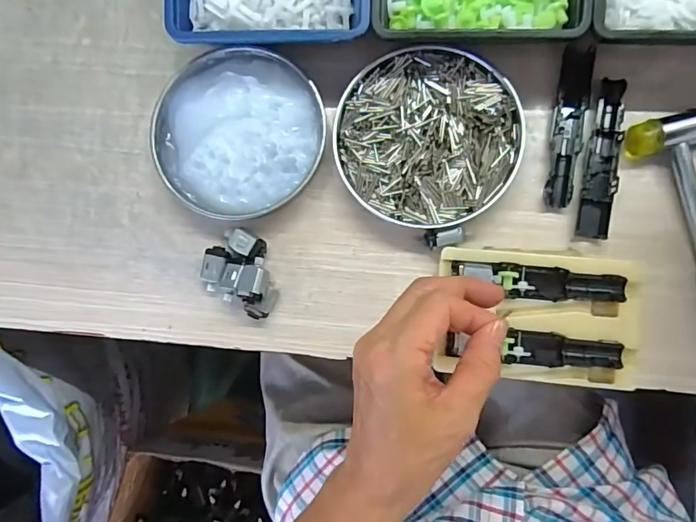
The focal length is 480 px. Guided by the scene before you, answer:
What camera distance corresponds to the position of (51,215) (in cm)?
40.0

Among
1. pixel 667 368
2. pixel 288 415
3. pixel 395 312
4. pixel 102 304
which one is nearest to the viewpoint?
pixel 395 312

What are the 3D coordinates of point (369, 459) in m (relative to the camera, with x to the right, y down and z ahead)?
(0.012, 0.103, 0.244)

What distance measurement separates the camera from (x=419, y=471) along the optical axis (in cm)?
24.2

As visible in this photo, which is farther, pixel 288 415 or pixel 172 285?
pixel 288 415

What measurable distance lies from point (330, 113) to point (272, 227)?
9.7cm

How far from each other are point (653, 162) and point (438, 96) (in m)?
0.17

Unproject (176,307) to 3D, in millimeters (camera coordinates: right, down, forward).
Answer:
(-135, 38, 380)

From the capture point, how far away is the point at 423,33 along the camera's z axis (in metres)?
0.33

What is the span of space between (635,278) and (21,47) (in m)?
0.53

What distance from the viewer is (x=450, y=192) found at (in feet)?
1.16

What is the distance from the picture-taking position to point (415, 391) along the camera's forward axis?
23.8 centimetres

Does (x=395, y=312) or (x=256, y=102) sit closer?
(x=395, y=312)

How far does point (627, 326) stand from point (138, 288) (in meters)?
0.37

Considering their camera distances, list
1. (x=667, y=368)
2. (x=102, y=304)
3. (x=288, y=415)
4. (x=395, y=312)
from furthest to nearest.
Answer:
1. (x=288, y=415)
2. (x=102, y=304)
3. (x=667, y=368)
4. (x=395, y=312)

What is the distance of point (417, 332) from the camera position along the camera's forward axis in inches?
9.51

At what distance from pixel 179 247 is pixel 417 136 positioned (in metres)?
0.21

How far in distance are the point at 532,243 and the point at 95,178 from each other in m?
0.35

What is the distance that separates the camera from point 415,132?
0.35 meters

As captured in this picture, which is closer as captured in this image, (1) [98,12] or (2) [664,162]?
(2) [664,162]

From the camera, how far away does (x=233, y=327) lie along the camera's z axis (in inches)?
14.55

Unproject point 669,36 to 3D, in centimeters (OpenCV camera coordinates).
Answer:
(21.4, -14.9, 31.8)

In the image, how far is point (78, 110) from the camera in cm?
40.5
